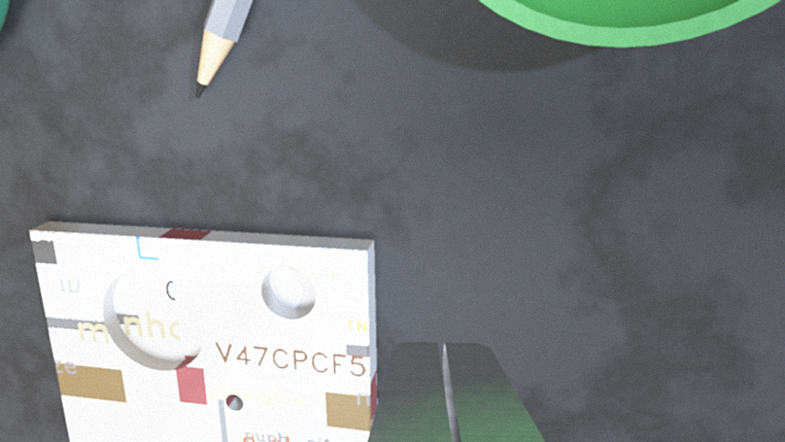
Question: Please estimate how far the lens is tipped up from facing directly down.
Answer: 21 degrees

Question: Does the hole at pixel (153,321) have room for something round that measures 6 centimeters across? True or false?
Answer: false

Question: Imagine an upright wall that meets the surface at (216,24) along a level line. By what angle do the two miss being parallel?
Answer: 90 degrees

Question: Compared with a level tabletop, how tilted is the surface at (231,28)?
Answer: 59 degrees

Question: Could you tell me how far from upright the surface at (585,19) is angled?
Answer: 19 degrees

